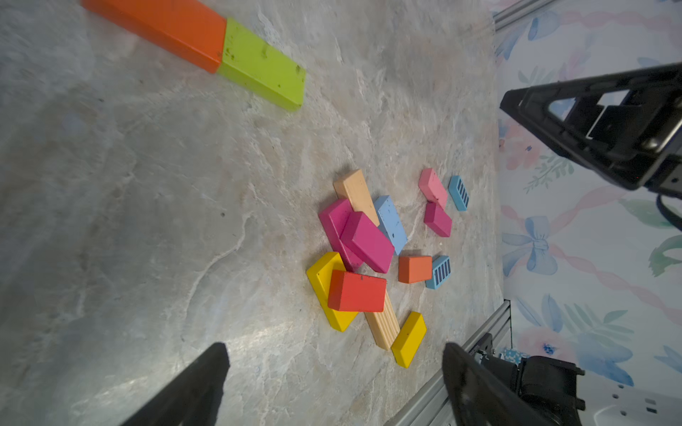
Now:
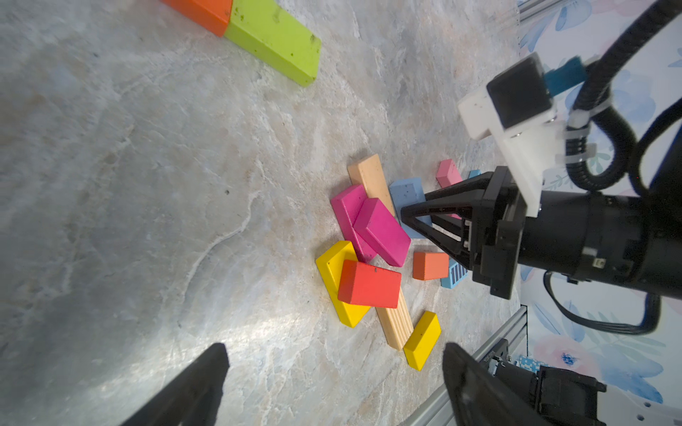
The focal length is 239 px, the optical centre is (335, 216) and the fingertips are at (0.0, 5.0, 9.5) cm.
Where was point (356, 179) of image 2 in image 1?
[342, 193]
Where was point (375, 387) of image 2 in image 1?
[366, 386]
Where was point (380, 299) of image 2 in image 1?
[367, 305]
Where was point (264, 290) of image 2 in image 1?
[259, 302]
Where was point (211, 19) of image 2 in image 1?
[204, 59]
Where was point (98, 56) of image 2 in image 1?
[103, 101]
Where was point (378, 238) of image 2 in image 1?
[364, 248]
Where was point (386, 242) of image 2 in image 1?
[371, 251]
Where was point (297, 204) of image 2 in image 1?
[287, 221]
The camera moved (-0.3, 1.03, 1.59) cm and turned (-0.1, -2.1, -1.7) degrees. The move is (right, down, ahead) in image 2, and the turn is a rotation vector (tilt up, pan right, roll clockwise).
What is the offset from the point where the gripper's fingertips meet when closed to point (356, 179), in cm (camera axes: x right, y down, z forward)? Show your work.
Match in image 1: (342, 193)
Lens distortion: small
With the camera's turn undone = (342, 193) rotated by (0.1, 2.1, 1.7) degrees = (351, 193)
Shift in y = 193 − 179 = 14 px
Pixels from centre = 193 − 216 = -23 px
Depth = (focal length × move down − pixels from centre × move ahead) ÷ shift = (239 × 1.03 − (-23) × 1.59) ÷ 14 = (246.17 − (-36.57)) ÷ 14 = 282.74 ÷ 14 = 20.2 cm
Right of the camera = (x − centre x) × depth ÷ focal length = (356 − 335) × 20.2 ÷ 239 = 1.8 cm
Down from the camera = (y − centre y) × depth ÷ focal length = (179 − 216) × 20.2 ÷ 239 = -3.1 cm
From the fingertips = (right, down, depth) − fingertips = (1.8, -3.1, 20.2) − (0.0, 5.0, 9.5) = (1.8, -8.1, 10.7) cm
Between the fingers? no
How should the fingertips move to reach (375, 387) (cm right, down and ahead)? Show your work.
Match in image 1: (366, 386)
Lens distortion: small
With the camera's turn undone = (366, 386) rotated by (0.1, 2.1, 1.7) degrees = (370, 387)
Shift in x = 370 − 375 = -5 px, too small to triangulate
Estimated depth ≈ 23.4 cm
Right of the camera ≈ 3.9 cm
Down from the camera ≈ 15.7 cm
From the fingertips = (right, down, depth) − fingertips = (3.9, 15.7, 23.4) − (0.0, 5.0, 9.5) = (3.9, 10.7, 13.9) cm
Between the fingers? no
